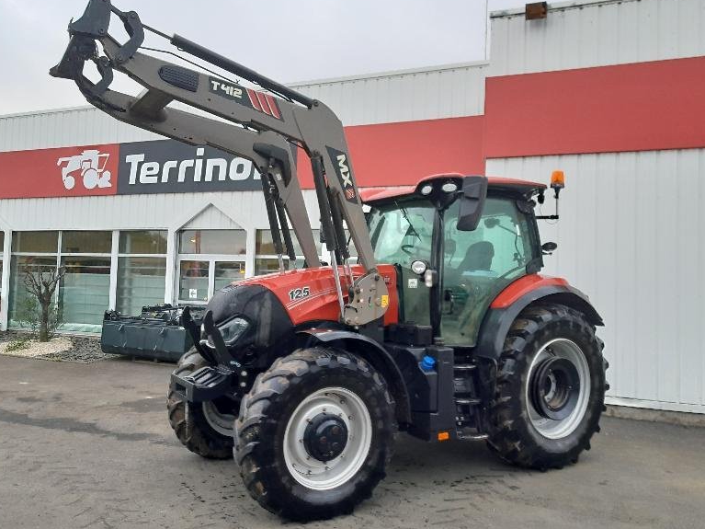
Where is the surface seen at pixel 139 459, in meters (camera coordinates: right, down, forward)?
(-1.88, 1.72, 5.19)

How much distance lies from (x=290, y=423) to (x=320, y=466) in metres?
0.40

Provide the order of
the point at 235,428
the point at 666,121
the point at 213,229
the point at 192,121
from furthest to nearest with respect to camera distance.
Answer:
1. the point at 213,229
2. the point at 666,121
3. the point at 192,121
4. the point at 235,428

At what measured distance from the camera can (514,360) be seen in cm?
478

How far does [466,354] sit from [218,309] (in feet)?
6.93

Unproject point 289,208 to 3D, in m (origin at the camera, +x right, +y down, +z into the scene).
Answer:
(-0.53, -0.47, 4.96)

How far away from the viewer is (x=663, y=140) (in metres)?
7.29

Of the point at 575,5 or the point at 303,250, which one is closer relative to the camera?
the point at 303,250

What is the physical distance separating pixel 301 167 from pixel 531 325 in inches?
274

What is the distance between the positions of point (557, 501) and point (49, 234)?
46.3 feet

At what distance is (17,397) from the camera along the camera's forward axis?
7950 millimetres

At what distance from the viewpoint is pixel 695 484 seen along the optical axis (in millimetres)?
4832

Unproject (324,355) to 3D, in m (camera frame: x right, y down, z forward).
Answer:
(-0.19, 0.61, 3.97)

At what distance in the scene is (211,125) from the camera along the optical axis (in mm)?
4576

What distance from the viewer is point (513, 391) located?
186 inches

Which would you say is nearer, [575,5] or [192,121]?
[192,121]

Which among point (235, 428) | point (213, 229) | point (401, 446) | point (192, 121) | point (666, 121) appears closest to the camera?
point (235, 428)

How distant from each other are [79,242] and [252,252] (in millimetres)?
5087

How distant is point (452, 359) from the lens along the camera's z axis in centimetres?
457

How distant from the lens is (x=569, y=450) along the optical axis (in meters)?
5.05

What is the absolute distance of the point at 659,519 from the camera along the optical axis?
4.02 meters

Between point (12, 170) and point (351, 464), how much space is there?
1432 cm
